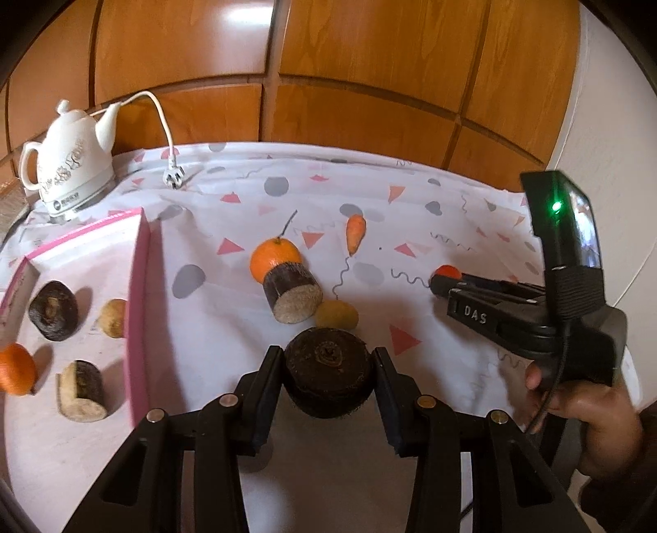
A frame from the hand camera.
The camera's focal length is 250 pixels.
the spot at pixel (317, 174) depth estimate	37.3 cm
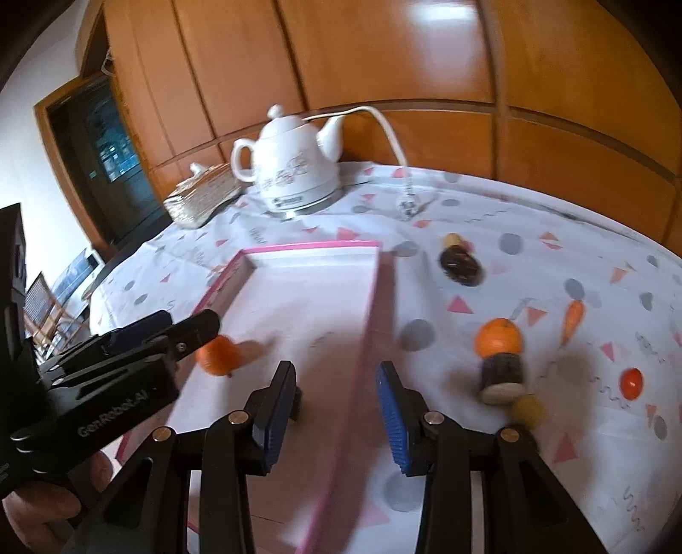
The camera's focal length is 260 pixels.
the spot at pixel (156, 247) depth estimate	54.2 cm
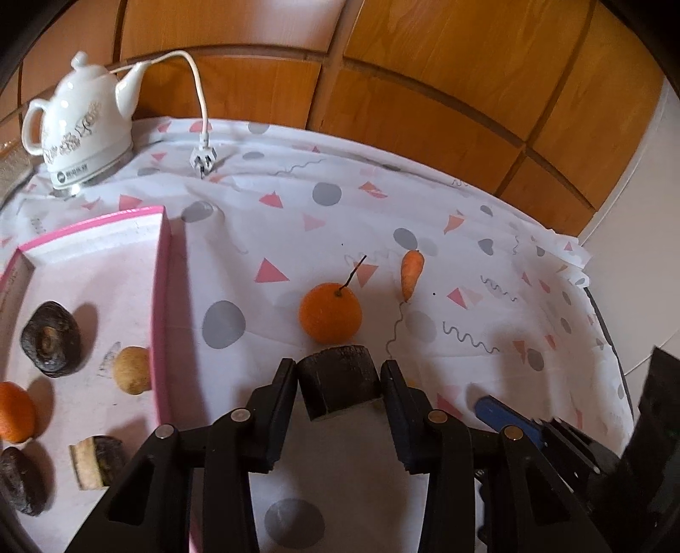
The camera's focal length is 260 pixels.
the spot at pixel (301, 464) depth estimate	11.9 cm
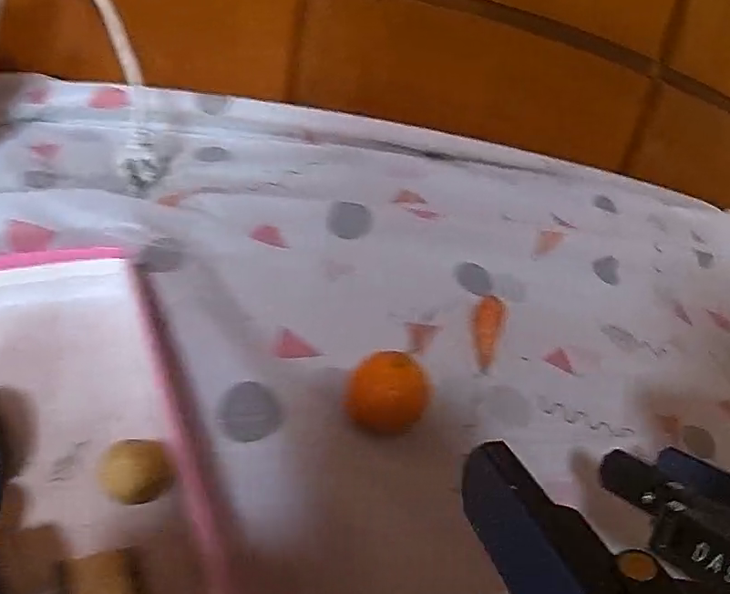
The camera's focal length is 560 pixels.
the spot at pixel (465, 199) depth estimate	48.4 cm
